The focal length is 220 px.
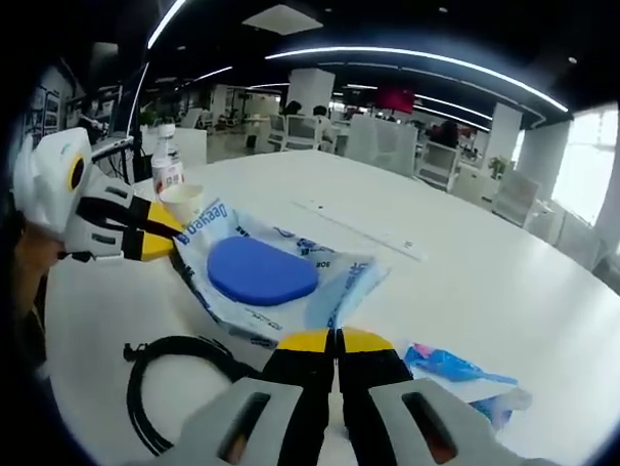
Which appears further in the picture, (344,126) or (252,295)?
(344,126)

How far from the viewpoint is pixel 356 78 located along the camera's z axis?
388.9 centimetres

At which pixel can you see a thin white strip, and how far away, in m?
(362,228), 0.402 m

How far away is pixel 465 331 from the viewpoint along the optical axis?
0.670 ft

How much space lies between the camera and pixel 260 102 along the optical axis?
449.9 centimetres

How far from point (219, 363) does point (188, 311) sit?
3.04 inches

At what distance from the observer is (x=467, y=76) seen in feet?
8.64

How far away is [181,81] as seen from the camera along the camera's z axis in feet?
12.29

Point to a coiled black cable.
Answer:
[175, 377]

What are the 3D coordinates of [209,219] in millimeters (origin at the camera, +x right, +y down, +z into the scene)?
(-110, -14, 220)

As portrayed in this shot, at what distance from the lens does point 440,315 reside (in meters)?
0.23

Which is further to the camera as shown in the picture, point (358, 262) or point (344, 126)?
point (344, 126)

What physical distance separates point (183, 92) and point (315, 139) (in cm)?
422.5

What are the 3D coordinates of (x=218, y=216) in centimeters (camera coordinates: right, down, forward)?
(-10.2, -1.8, 22.7)

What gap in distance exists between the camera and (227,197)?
18.28 inches

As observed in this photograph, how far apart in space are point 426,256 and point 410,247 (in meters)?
0.03

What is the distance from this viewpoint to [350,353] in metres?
0.08

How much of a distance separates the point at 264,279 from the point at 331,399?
119mm

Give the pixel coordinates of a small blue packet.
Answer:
[456,368]

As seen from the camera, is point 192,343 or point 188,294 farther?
point 188,294

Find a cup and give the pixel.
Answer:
(181, 201)
